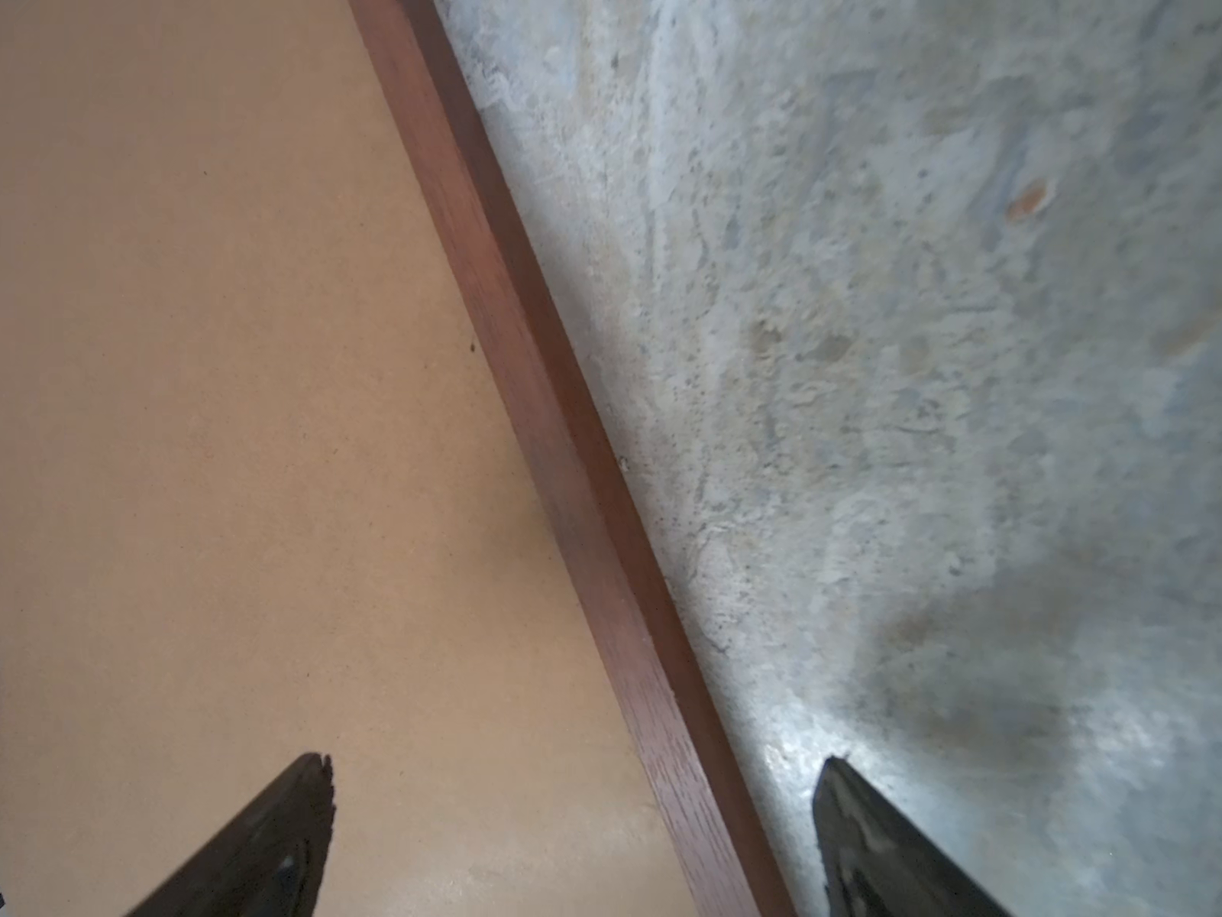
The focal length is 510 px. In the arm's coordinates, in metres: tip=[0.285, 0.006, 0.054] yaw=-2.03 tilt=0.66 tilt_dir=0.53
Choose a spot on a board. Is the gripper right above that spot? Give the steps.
Board: pixel (187, 357)
Spot straight below the gripper: (647, 704)
Gap right in the image ≈ -0.182 m
Gap up in the image ≈ 0.085 m
Image right, in the arm's axes = (cos(yaw), sin(yaw)) = (cos(-2.03), sin(-2.03)) = (-0.443, -0.896)
Image up, in the arm's axes = (-sin(yaw), cos(yaw)) = (0.896, -0.443)
Move = gap right × image right + gap up × image up = -0.182 × (-0.443, -0.896) + 0.085 × (0.896, -0.443) = (0.157, 0.125) m
New position = tip + move = (0.285, 0.006) + (0.157, 0.125) = (0.442, 0.131) m
Distance to move = √(0.157² + 0.125²) = 0.201 m
Lined up (within 0.02 m)? 0.201 ≥ 0.02, so no
